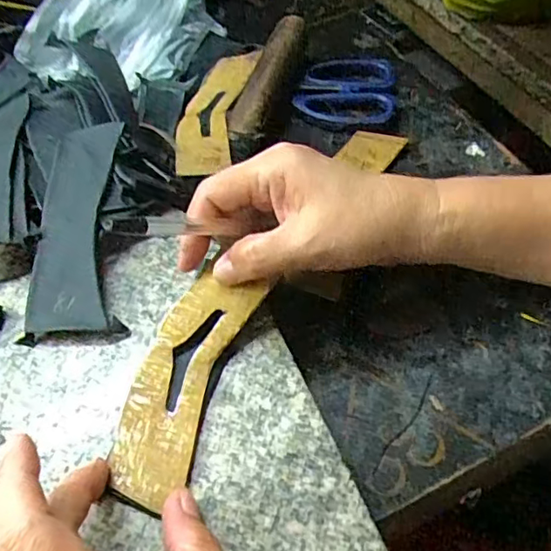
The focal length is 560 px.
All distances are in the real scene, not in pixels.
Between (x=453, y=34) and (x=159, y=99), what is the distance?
86.2 cm

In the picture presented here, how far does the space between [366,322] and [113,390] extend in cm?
14.1

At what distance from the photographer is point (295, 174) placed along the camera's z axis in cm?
26.9

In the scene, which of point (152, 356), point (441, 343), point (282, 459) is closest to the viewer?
point (282, 459)

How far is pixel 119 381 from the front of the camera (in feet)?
0.908

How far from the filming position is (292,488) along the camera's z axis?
24.4 centimetres

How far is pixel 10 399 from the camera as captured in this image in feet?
0.894

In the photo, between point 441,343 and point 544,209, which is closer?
point 544,209

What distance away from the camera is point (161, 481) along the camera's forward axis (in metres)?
0.243

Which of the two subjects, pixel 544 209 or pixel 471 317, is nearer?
pixel 544 209

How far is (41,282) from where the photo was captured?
0.300 m

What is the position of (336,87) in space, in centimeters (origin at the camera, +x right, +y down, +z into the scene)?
(4.7, -14.7, 43.9)

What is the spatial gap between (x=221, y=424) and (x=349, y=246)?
0.103 metres

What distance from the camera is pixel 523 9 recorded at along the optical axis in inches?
38.45

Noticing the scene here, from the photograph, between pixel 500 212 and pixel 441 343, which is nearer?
pixel 500 212

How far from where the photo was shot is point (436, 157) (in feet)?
1.312

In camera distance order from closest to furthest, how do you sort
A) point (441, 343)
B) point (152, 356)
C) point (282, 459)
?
1. point (282, 459)
2. point (152, 356)
3. point (441, 343)

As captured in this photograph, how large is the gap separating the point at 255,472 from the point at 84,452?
0.258 ft

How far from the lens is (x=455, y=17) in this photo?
3.463 ft

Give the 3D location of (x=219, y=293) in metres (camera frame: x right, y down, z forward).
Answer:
(-0.029, 0.009, 0.292)

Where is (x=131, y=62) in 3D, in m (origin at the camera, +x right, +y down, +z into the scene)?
(-0.118, -0.174, 0.459)

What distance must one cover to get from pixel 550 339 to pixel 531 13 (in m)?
0.904

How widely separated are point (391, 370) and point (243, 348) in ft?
0.263
